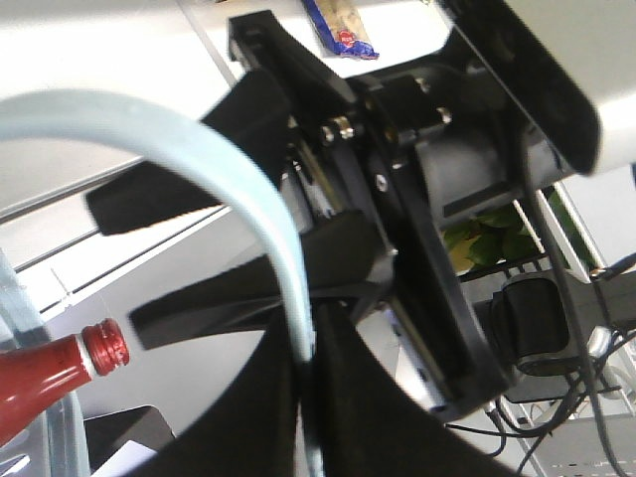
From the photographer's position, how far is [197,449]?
0.211 ft

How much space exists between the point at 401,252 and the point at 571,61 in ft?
0.257

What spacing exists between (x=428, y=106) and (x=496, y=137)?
0.089 feet

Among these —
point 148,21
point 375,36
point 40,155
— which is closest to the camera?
point 40,155

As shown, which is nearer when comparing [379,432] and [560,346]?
[379,432]

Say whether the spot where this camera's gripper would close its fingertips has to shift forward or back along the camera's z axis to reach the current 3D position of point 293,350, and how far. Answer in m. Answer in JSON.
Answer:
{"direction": "back", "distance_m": 0.024}

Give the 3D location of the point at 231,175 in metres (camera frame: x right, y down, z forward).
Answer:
(-0.013, -0.007, 0.088)

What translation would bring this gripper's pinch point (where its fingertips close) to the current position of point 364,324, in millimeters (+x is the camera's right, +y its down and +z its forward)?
(21, 9, 57)

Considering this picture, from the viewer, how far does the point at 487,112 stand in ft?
0.548

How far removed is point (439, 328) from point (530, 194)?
2.28 inches

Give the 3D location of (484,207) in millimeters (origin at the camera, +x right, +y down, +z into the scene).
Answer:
(61, -2, 171)

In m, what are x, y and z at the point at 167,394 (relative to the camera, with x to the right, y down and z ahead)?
(-0.308, 0.401, 1.113)

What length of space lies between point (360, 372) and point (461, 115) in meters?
0.107

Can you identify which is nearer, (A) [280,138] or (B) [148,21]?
(A) [280,138]

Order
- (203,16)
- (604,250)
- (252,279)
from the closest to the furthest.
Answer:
(252,279) → (203,16) → (604,250)

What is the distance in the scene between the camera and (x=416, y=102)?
162 millimetres

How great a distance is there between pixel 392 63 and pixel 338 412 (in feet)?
2.935

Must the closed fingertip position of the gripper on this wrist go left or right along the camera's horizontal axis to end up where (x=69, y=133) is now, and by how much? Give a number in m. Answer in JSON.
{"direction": "left", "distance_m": 0.039}

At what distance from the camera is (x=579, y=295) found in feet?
1.548

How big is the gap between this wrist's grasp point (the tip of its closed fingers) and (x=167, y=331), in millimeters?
47

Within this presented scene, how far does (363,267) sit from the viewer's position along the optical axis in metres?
0.150

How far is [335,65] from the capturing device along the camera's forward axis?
0.748 m

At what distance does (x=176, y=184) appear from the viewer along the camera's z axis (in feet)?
0.535

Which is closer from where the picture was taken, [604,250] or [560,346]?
[560,346]

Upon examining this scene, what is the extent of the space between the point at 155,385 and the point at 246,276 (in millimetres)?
1067

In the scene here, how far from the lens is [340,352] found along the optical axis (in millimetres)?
95

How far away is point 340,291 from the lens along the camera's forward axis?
15.0 centimetres
